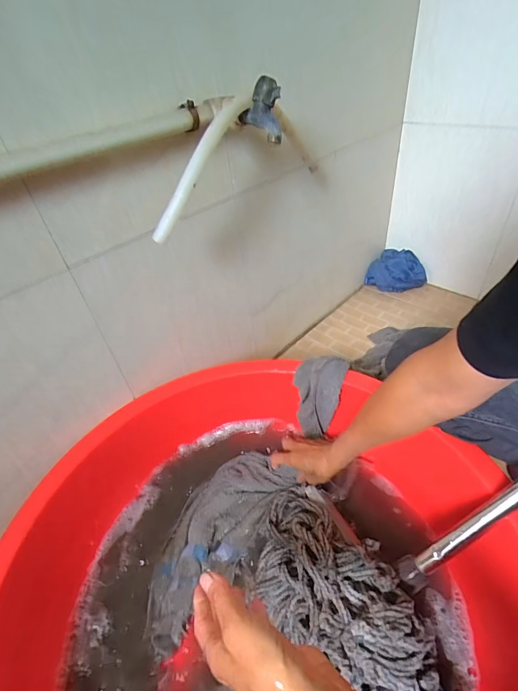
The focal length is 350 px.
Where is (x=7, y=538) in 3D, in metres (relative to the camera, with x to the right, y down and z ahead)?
(-0.332, 0.254, 0.466)

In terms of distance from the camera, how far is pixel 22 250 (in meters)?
0.422

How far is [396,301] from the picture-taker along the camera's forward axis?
110.7 cm

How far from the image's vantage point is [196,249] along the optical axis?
0.615 m

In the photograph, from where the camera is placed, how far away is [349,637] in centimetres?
38.7

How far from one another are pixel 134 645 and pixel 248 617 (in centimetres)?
35.6

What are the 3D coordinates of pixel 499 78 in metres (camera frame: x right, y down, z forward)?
(0.524, -0.582, 0.768)

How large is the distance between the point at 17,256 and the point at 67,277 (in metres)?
0.059

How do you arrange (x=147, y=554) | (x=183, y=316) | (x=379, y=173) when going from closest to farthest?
(x=147, y=554)
(x=183, y=316)
(x=379, y=173)

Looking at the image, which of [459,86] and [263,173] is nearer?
[263,173]

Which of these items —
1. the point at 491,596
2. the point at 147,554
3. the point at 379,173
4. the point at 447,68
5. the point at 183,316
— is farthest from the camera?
the point at 379,173

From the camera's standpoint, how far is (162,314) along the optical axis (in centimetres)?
61.9

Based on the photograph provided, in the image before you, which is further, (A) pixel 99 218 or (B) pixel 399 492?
(B) pixel 399 492

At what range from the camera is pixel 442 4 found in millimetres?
765

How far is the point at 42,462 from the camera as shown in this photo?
0.548 meters

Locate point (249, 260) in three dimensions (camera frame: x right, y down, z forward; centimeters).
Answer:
(-2.0, -18.2, 75.7)

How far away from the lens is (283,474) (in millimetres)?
638

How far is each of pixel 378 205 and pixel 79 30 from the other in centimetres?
89.1

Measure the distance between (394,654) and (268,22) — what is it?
71.9 centimetres

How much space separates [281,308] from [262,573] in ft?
1.894

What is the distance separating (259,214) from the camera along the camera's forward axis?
709 mm

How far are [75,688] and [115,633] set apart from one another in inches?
2.54
